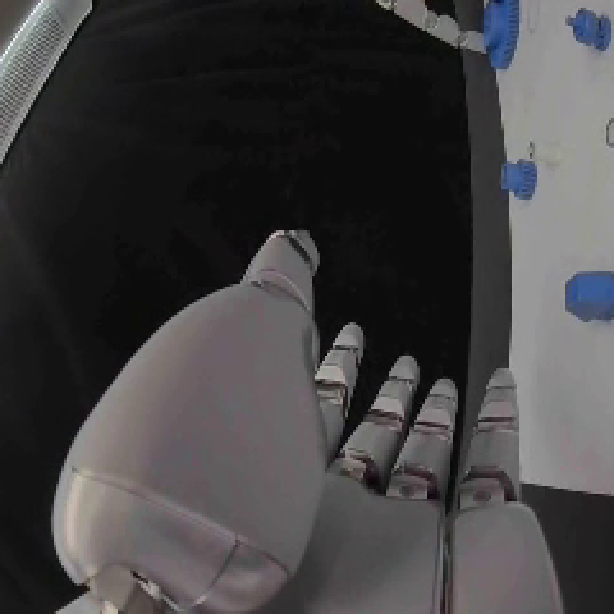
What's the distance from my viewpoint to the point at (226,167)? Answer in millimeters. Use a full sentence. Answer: The camera sees the point at (226,167) at a depth of 711 mm.
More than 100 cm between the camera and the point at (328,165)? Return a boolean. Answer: false
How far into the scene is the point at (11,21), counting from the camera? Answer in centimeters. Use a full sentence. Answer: From the lens, the point at (11,21) is about 85 cm away.
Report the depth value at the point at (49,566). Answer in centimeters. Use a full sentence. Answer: In camera coordinates, the point at (49,566) has a depth of 53 cm.
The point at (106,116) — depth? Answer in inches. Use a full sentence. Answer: The point at (106,116) lies at roughly 34 in from the camera.
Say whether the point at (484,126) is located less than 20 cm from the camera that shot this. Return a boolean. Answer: false
